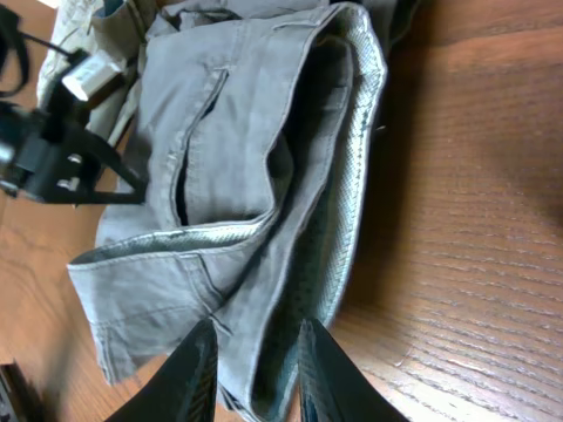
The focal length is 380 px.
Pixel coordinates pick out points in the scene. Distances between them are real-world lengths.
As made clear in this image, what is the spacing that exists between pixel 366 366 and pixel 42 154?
25.5 cm

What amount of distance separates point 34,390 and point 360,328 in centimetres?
53.8

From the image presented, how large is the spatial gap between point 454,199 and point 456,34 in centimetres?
8.5

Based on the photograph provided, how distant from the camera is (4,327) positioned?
0.686m

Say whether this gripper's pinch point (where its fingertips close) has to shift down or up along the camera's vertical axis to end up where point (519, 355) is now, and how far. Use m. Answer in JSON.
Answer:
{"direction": "down", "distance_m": 0.023}

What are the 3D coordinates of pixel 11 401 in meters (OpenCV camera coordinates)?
(-0.382, 0.270, 0.510)

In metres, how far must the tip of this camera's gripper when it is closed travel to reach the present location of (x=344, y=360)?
0.030

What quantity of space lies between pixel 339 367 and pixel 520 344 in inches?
4.85

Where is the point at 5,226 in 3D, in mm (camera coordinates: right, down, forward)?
(-635, 36, 830)

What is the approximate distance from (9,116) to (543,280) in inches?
13.71

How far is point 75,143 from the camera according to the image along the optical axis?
27.4 cm

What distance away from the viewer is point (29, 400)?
52.2 centimetres

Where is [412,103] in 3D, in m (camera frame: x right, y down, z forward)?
(0.069, -0.057, 0.206)

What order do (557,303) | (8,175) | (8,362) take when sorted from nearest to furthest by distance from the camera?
1. (557,303)
2. (8,175)
3. (8,362)

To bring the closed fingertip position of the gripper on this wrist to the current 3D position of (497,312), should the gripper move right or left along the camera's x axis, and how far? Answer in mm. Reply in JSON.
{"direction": "right", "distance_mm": 96}

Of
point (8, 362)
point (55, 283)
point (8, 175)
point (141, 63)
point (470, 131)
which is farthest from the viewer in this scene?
point (8, 362)

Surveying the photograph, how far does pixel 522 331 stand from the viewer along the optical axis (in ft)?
0.512

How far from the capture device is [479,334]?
16.6 centimetres

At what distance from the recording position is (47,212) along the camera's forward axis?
618 millimetres

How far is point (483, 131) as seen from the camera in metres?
0.180

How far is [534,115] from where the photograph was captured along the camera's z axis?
16.7cm

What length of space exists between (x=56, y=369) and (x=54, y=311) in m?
0.082

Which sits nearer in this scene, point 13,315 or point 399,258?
point 399,258

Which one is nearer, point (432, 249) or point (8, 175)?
point (432, 249)

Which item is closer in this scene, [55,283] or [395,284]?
[395,284]

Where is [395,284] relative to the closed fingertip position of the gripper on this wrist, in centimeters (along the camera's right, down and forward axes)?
(6.3, 0.2, 9.9)

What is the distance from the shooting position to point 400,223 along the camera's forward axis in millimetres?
198
